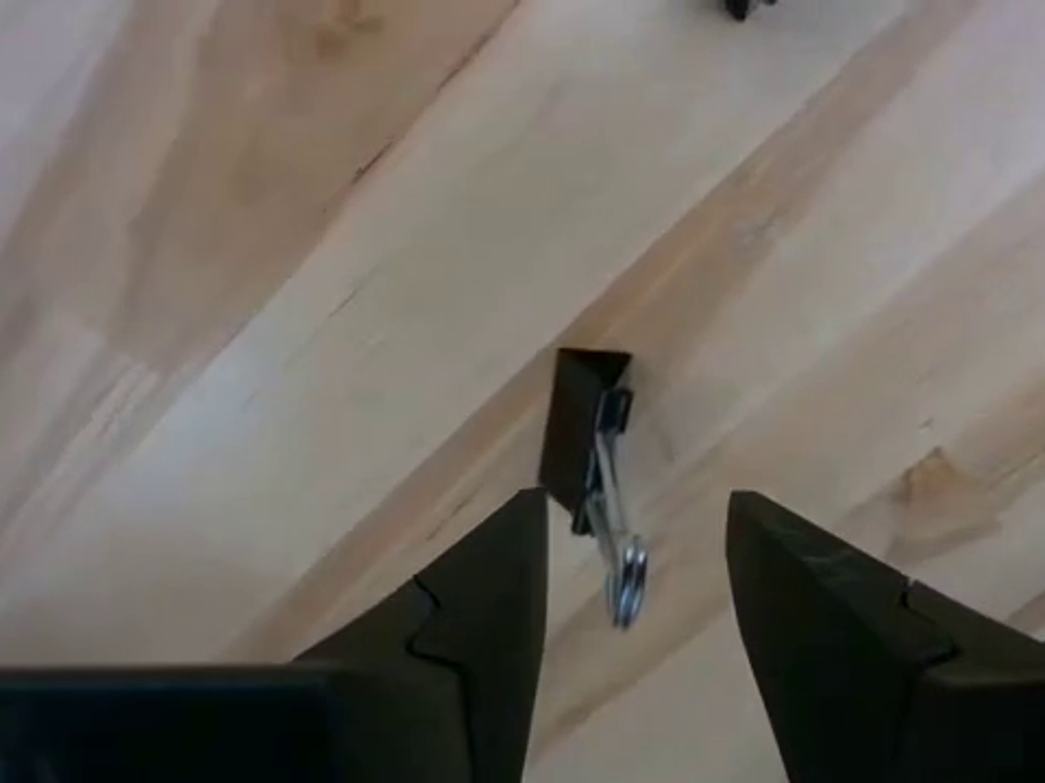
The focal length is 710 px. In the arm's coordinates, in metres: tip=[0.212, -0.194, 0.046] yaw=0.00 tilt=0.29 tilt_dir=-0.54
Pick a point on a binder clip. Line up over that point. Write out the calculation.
Binder clip: pixel (593, 444)
Spot straight below the gripper: (588, 422)
Gap right in the picture ≈ 0.000 m
Gap up in the picture ≈ -0.005 m
Picture right, in the arm's axes = (cos(yaw), sin(yaw)) = (cos(0.00), sin(0.00)) = (1.000, 0.000)
Picture up, in the arm's axes = (-sin(yaw), cos(yaw)) = (0.000, 1.000)
Move = gap right * picture right + gap up * picture up = 0.000 * (1.000, 0.000) + (-0.005) * (0.000, 1.000) = (0.000, -0.005) m
Target = tip + move = (0.212, -0.194) + (0.000, -0.005) = (0.212, -0.199) m
Length of the move = sqrt(0.000^2 + (-0.005)^2) = 0.005 m
Lined up before the move (within 0.02 m)? 0.005 < 0.02, so yes
